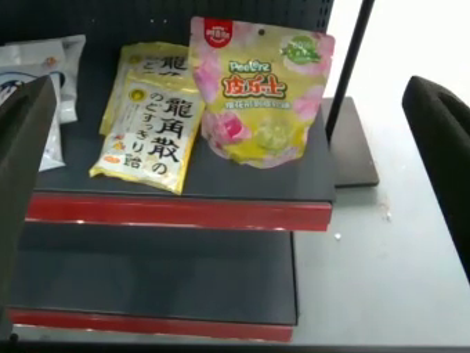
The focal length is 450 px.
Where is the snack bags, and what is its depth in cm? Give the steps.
Location: (152, 129)
Endpoints: (115, 120), (194, 140)
Size in pixels = √((194 - 115)² + (140 - 120)²) = 81 px
Real size ≈ 12.1 cm
Depth = focal length · real size / size in pixels = 450 · 12.1 / 81 = 67.2 cm
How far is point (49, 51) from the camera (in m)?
0.719
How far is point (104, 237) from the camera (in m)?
1.004
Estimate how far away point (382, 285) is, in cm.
101.4
